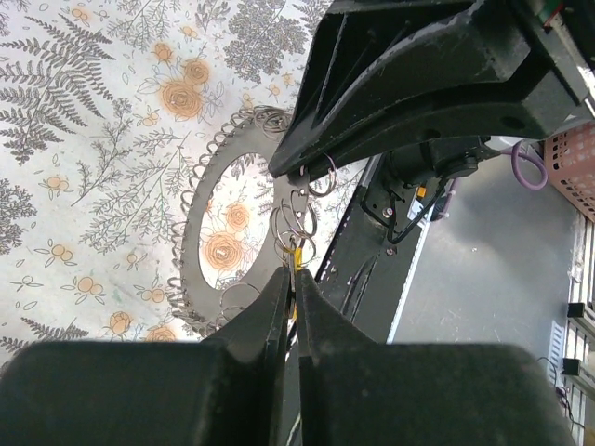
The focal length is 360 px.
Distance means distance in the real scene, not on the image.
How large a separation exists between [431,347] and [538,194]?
0.834 metres

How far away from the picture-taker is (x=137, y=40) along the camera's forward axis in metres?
0.381

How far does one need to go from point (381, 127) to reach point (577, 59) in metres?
0.063

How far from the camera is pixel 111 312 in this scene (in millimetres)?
317

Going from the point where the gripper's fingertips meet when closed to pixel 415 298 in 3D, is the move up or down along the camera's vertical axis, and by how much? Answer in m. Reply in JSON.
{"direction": "down", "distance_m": 0.079}

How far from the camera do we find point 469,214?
596mm

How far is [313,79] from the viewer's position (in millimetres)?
174

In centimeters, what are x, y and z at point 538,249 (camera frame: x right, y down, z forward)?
(45.3, 4.1, 67.8)

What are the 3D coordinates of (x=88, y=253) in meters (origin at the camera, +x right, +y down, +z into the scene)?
(-0.187, 0.022, 0.318)

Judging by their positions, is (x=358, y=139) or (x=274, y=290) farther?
(x=358, y=139)

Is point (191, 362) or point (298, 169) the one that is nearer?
point (191, 362)

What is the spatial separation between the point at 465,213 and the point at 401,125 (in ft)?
1.666

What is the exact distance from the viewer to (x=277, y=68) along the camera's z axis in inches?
18.36

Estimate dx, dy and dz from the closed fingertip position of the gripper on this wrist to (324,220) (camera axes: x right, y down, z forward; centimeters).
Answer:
(3.5, -2.7, 30.2)

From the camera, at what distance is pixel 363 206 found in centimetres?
48.0

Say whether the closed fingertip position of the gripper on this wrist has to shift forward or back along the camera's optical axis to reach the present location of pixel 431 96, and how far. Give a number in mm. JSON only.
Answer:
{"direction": "back", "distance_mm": 24}

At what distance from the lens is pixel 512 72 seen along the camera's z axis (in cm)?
9.5

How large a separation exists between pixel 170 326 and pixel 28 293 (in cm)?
11.7

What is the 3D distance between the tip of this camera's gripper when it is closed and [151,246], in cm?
24.0

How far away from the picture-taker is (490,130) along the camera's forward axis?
12.2cm

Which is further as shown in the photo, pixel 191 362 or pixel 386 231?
pixel 386 231

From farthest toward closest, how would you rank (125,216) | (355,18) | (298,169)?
(125,216) → (298,169) → (355,18)

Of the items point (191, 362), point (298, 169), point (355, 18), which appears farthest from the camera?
point (298, 169)

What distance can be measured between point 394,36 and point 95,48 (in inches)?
13.71

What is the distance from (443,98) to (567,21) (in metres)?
0.037

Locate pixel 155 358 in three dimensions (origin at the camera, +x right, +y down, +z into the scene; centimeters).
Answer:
(-1.3, 1.2, 3.4)

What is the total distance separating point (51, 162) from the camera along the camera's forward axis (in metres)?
0.318
